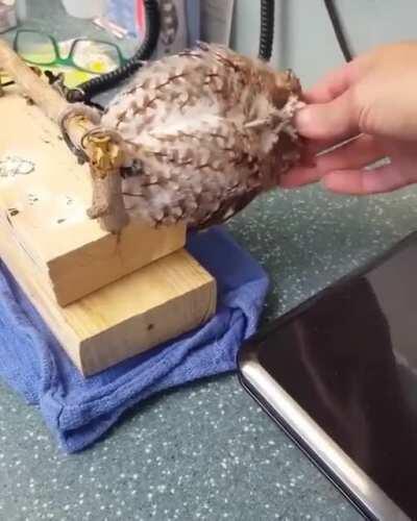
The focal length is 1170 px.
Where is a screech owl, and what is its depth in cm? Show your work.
Location: (203, 135)
Edges: (124, 183), (295, 77)
Size in pixels = √((295 − 124)² + (183 − 77)²) = 201 px
Real size ≈ 14.2 cm
Depth = focal length × real size ÷ size in pixels = 1170 × 14.2 ÷ 201 = 82.7 cm
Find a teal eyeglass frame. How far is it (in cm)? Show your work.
Location: (71, 51)
Edges: (14, 44), (127, 60)
Size in pixels = √((127 − 14)² + (60 − 44)²) = 114 px
Real size ≈ 13.4 cm
Depth = focal length × real size ÷ size in pixels = 1170 × 13.4 ÷ 114 = 137.5 cm
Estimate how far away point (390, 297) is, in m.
1.01
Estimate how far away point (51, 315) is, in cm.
96.5
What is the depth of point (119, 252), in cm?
95.4
